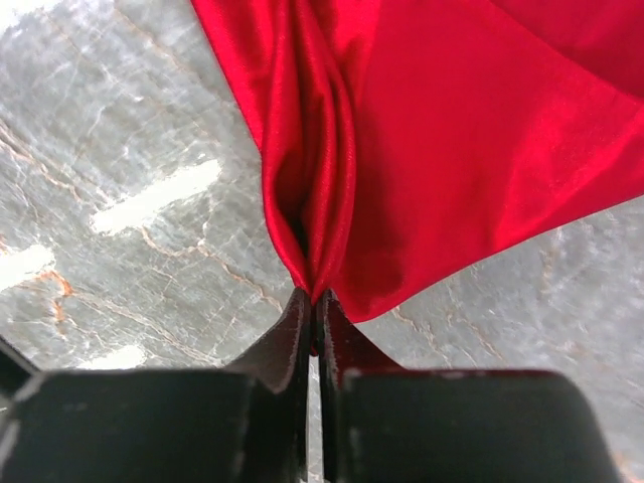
How far from the camera would you say the spot at pixel <271, 301> is? No need to be exact. Say it as you would aloud.
One hundred eighty-three millimetres.
How much is the distance from the spot at pixel <362, 336> to the spot at pixel <590, 39>? No need to be exact. Say it as you would aloud.
One hundred forty-two millimetres.
is the spot at pixel <590, 39> closer than 300 millimetres to the camera
Yes.
Of the spot at pixel <362, 336> and the spot at pixel <225, 284>, is the latter farther from the camera?
Yes.
Depth comparison between the spot at pixel <248, 344> and the spot at pixel <279, 118>: which is farther?
The spot at pixel <248, 344>.
